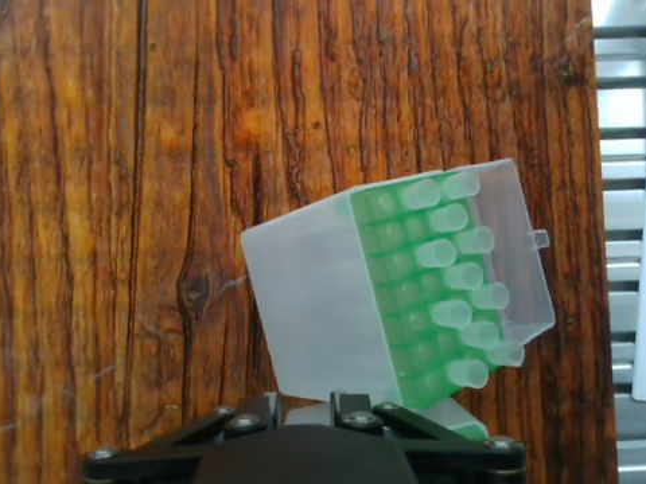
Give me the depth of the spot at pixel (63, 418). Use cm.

46.9 cm

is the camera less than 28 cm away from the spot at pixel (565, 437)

No

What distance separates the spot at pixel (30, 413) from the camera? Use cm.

46.9 cm

